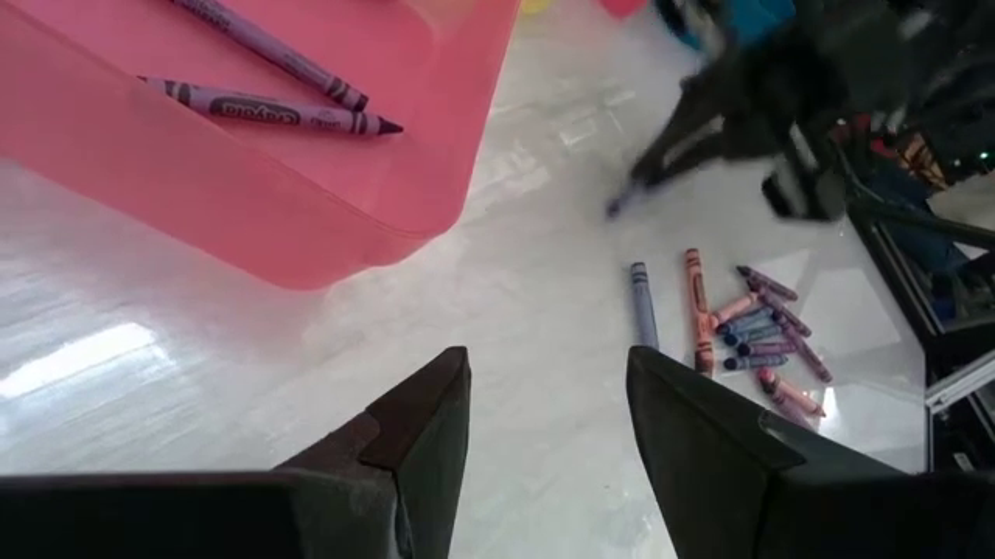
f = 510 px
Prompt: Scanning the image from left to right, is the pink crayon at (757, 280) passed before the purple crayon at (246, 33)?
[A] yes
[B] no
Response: [B]

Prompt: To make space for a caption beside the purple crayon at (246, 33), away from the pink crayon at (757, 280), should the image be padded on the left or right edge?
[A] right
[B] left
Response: [B]

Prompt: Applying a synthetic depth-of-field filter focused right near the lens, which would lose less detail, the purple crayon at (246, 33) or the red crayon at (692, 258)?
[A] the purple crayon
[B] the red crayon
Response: [A]

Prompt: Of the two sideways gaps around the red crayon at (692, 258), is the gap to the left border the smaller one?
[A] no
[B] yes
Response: [A]

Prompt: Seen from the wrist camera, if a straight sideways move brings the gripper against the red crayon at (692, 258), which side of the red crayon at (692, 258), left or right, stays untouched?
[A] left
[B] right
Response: [B]

